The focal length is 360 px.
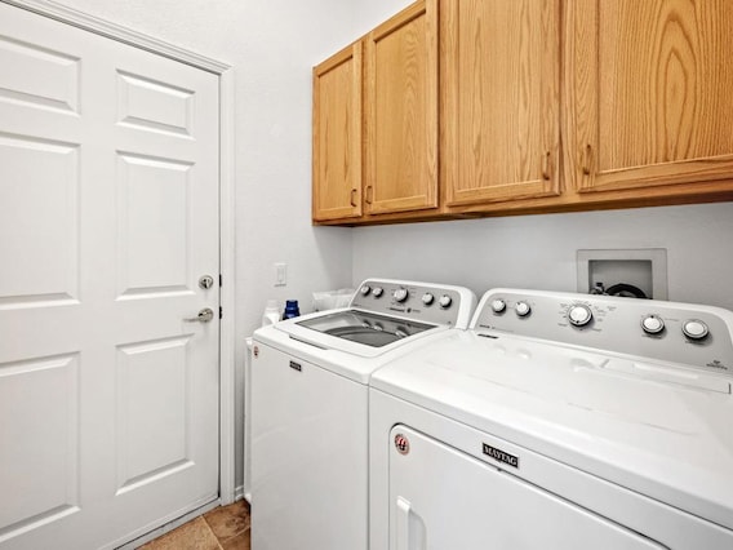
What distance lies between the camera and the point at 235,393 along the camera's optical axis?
184cm

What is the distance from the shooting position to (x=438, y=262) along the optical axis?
1.82 metres

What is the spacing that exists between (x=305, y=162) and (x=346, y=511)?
1.70m

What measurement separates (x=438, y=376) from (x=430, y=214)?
82 cm

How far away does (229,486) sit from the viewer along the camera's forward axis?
1.80 m

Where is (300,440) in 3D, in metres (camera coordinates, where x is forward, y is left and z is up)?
(1.17, 0.21, -0.54)

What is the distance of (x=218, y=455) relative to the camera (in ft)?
5.93

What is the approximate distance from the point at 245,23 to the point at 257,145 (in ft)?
1.96

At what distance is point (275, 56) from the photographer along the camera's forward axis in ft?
6.34

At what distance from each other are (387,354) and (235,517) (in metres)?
1.33

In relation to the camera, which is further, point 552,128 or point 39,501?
point 39,501

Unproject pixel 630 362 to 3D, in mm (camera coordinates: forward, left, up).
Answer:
(952, -728, -240)

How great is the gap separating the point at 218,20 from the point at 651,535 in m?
2.32

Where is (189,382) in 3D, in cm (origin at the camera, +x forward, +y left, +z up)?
(172, 83, -51)

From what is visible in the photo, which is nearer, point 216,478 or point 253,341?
point 253,341

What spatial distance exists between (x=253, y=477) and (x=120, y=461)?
1.92 ft

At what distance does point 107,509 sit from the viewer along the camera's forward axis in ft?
4.97

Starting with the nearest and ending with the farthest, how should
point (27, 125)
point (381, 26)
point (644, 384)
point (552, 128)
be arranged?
point (644, 384), point (552, 128), point (27, 125), point (381, 26)

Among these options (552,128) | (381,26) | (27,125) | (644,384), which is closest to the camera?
(644,384)

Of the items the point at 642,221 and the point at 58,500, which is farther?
the point at 58,500

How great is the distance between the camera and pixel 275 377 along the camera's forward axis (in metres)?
1.30

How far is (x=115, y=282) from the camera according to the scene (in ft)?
4.99

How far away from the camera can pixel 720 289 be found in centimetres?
106
